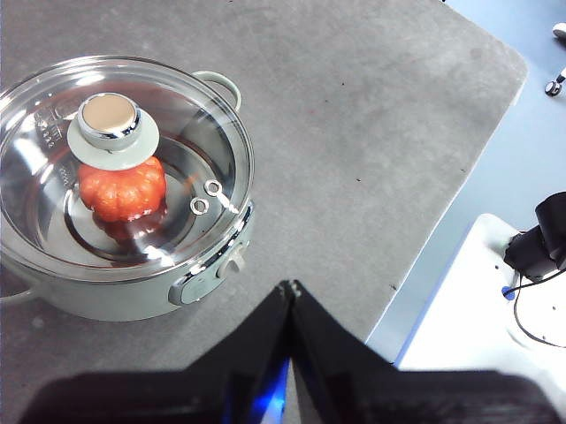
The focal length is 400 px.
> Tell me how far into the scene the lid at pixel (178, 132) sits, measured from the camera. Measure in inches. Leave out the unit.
17.7
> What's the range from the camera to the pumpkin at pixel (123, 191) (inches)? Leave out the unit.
14.7
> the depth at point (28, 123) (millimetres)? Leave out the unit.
373
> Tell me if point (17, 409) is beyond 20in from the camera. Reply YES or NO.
NO.
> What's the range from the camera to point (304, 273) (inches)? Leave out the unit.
19.6
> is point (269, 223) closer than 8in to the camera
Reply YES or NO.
NO.
